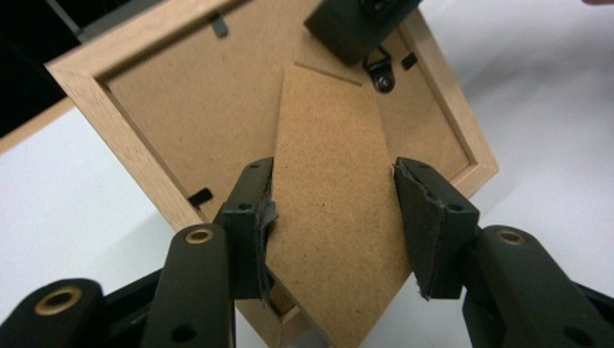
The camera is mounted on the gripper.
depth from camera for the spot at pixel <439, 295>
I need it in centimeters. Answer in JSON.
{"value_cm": 6.8}
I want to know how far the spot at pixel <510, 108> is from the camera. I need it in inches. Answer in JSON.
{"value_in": 6.8}
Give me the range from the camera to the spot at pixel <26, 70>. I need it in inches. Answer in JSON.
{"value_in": 49.8}
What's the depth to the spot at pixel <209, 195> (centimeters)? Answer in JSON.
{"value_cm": 11.0}
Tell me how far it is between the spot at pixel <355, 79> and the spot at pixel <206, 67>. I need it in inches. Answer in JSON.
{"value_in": 2.2}
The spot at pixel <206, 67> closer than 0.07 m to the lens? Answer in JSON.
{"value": false}
